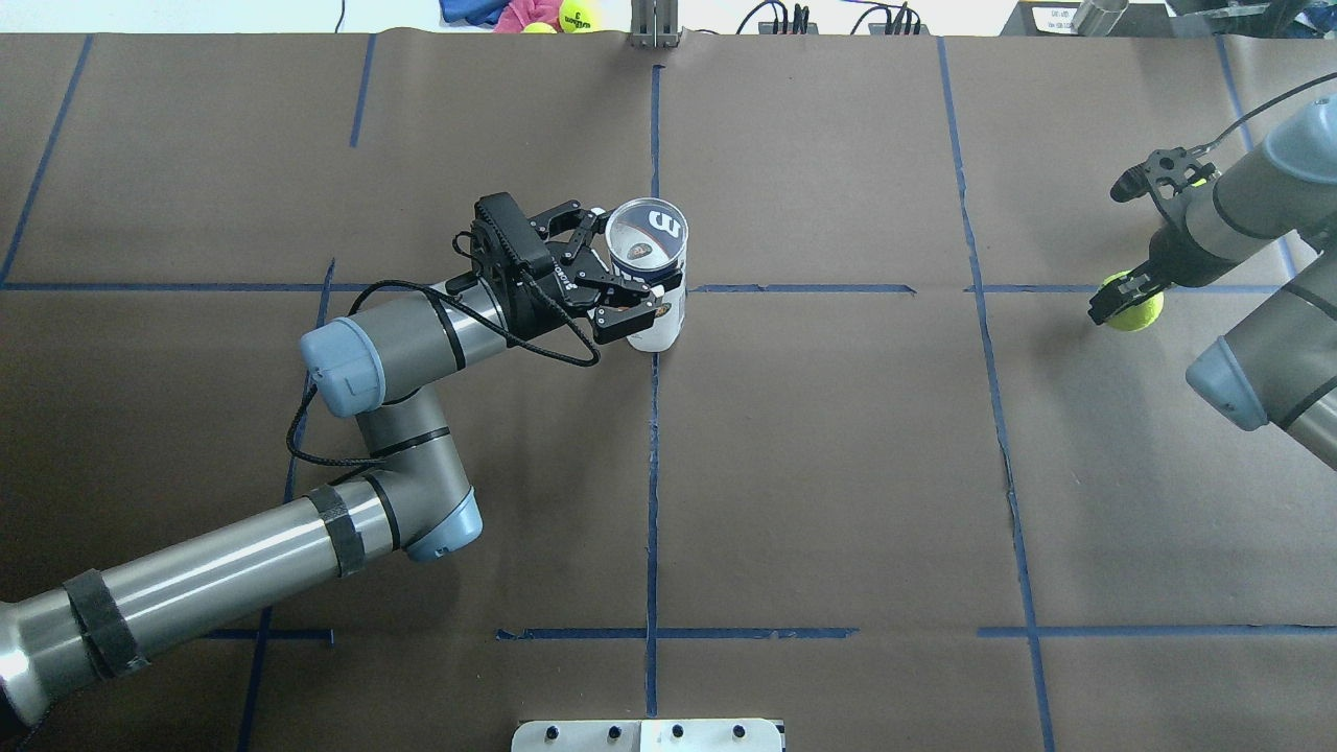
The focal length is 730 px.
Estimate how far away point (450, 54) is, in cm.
102.4
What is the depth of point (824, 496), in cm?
81.0
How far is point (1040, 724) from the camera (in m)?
0.73
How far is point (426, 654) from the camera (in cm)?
74.4
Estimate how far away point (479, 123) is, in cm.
98.0
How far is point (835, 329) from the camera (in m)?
0.89
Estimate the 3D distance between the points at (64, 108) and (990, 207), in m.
1.24
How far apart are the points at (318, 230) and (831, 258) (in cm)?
64.9
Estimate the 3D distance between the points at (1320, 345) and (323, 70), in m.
1.17
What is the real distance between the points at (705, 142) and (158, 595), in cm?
77.1
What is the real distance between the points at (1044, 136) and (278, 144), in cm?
102.3
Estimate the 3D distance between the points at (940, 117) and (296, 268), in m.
0.86
